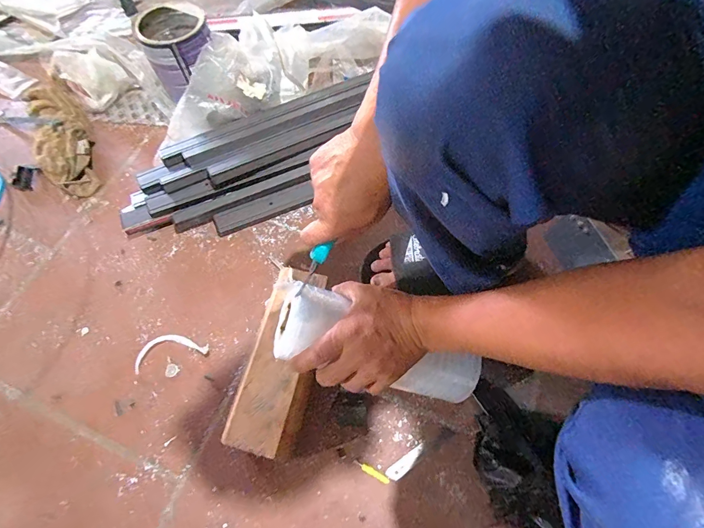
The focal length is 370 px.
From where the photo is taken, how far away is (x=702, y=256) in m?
0.203

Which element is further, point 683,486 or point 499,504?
point 499,504

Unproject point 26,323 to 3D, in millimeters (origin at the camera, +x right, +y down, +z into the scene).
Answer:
(-511, 94, 579)

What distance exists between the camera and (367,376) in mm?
393

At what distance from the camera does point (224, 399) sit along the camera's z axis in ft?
1.738

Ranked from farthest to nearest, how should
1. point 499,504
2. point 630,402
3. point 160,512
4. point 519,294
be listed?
1. point 160,512
2. point 499,504
3. point 519,294
4. point 630,402

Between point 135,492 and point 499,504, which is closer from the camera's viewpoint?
point 499,504

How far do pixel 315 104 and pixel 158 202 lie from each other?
33.7 centimetres

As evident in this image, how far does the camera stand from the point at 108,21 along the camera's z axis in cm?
88.8

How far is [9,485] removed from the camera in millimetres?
483

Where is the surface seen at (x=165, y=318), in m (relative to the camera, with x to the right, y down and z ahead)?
(-0.294, 0.087, 0.583)

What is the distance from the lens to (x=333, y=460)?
1.626 ft

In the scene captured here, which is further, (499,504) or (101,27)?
(101,27)

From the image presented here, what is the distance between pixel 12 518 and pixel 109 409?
0.519 feet

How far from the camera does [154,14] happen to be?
66.7 centimetres

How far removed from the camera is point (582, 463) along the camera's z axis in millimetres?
230

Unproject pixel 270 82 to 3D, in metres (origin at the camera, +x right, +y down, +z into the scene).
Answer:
(-0.154, -0.342, 0.696)

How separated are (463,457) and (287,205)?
47.6 cm

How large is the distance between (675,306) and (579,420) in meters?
0.106

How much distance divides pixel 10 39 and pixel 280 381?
3.322ft

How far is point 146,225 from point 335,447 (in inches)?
18.36

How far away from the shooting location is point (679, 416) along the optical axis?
0.663 feet

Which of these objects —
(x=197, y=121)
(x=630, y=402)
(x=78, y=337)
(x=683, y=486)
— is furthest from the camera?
(x=197, y=121)
